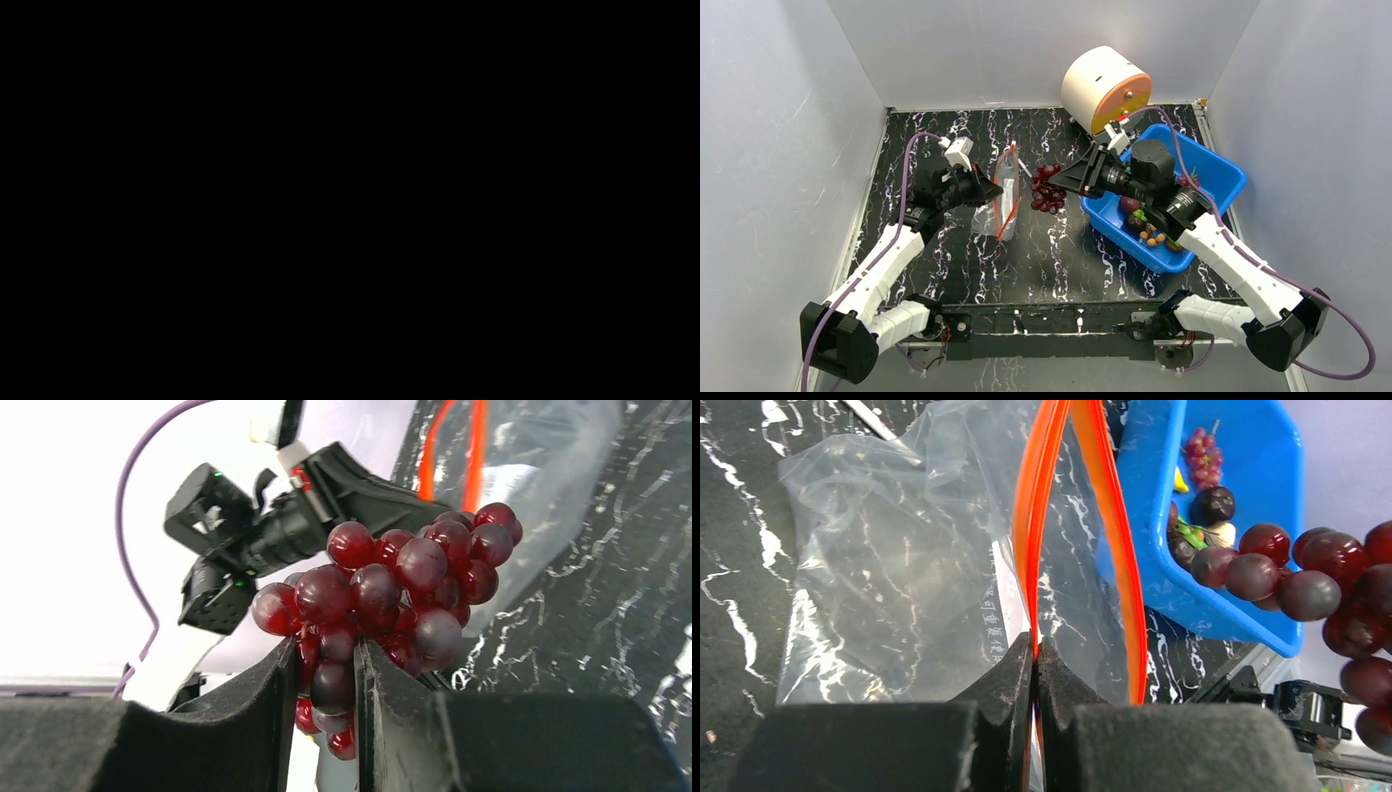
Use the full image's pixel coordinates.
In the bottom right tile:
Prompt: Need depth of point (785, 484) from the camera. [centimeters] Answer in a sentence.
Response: The camera sees point (785, 484) at a depth of 27 centimeters.

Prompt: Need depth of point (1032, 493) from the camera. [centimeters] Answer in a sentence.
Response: The camera sees point (1032, 493) at a depth of 12 centimeters.

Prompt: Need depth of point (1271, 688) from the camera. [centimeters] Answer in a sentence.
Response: The camera sees point (1271, 688) at a depth of 66 centimeters.

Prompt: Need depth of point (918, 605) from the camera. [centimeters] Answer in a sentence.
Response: The camera sees point (918, 605) at a depth of 32 centimeters.

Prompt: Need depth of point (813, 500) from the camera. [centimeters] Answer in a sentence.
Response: The camera sees point (813, 500) at a depth of 28 centimeters.

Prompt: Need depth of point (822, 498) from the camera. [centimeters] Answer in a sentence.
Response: The camera sees point (822, 498) at a depth of 28 centimeters.

